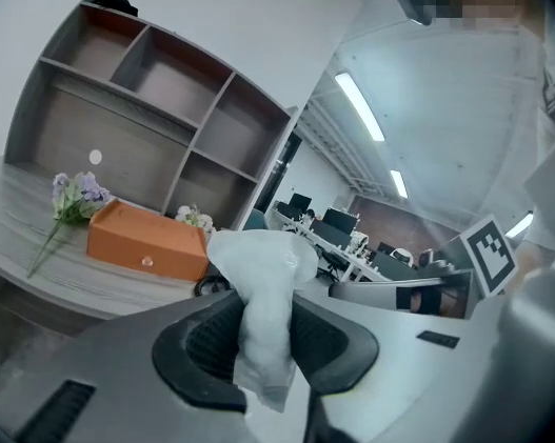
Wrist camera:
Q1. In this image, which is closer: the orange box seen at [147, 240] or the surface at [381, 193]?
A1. The orange box seen at [147, 240].

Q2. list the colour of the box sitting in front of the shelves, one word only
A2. orange

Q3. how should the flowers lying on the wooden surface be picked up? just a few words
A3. gently, by the stem

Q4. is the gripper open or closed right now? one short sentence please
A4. it's partly closed, with its jaws around something white and crumpled.

